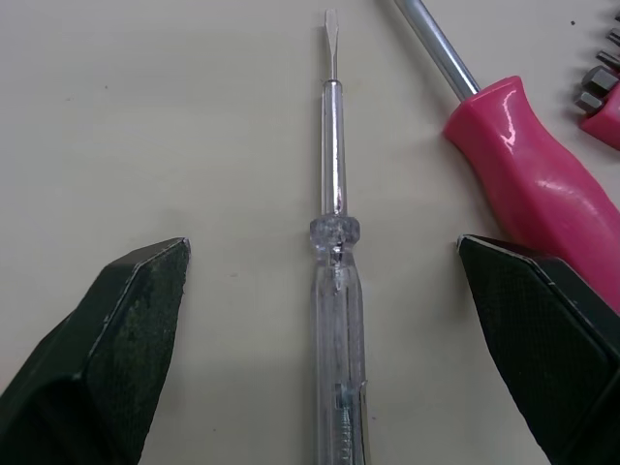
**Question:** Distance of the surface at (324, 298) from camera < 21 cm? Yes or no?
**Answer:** Yes

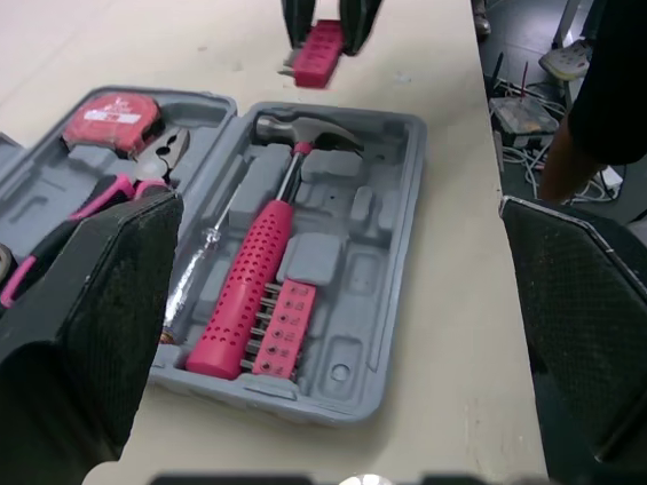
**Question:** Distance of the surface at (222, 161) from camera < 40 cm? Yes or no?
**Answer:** Yes

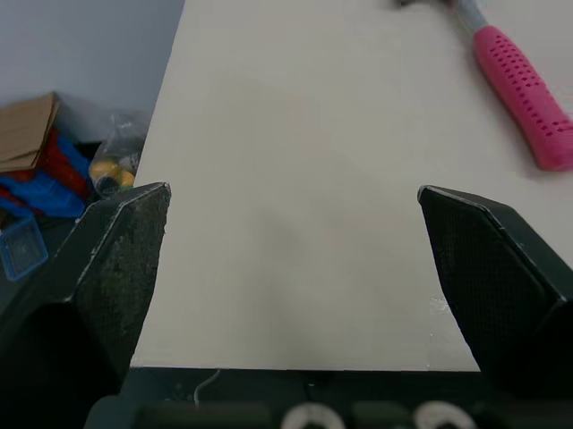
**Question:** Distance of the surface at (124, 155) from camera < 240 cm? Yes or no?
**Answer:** Yes

